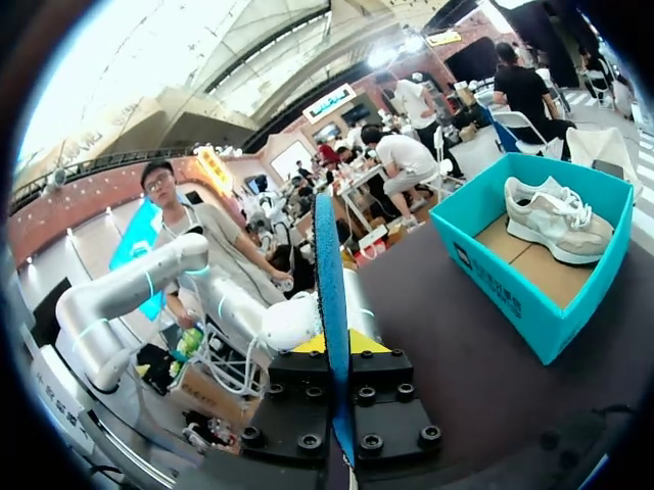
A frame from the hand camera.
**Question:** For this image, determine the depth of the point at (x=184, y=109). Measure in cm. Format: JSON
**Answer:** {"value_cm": 311.6}

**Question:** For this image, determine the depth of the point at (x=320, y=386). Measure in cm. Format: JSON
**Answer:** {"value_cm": 7.2}

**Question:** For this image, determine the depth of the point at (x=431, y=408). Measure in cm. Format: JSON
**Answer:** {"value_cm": 25.2}

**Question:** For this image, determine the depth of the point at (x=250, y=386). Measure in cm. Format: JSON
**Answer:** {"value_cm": 166.5}

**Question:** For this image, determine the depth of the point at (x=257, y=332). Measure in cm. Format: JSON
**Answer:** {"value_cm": 41.8}

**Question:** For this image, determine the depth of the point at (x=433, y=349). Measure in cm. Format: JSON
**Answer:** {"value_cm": 34.2}

